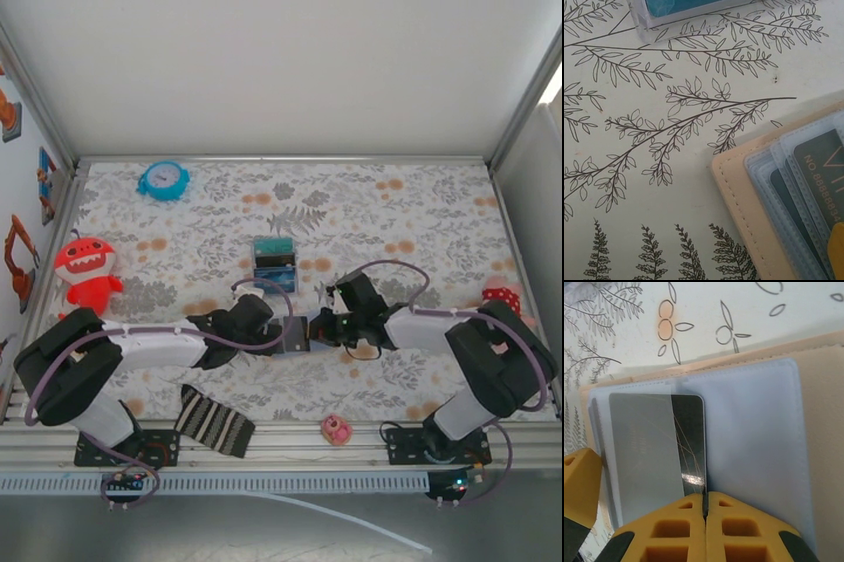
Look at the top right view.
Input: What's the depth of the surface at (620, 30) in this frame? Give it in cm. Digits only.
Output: 11.5
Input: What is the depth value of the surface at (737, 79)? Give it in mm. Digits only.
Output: 117
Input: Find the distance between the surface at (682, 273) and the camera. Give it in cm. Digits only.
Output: 10.4
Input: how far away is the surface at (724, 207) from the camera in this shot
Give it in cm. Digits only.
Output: 10.9
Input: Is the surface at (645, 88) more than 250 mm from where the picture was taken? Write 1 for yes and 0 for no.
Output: 0
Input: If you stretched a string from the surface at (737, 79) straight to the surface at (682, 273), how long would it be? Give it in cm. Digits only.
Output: 7.9
